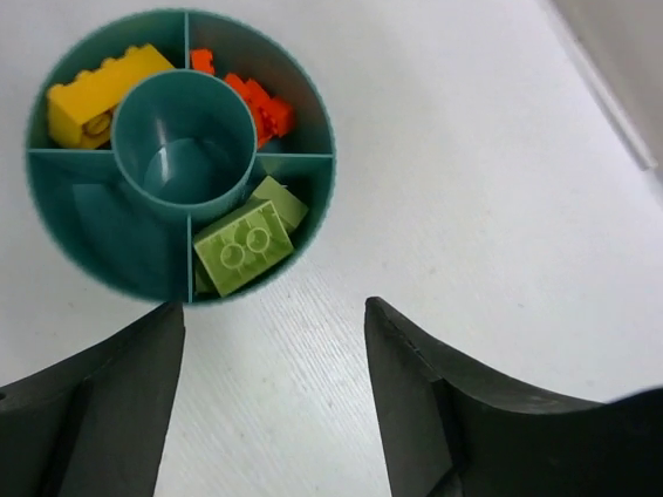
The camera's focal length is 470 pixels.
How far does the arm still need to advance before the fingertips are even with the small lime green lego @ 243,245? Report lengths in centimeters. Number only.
7.5
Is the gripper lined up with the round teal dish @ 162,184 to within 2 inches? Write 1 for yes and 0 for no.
0
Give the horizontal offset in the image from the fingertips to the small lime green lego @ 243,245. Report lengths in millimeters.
19 left
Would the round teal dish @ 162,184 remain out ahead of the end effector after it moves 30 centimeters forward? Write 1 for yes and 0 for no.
0
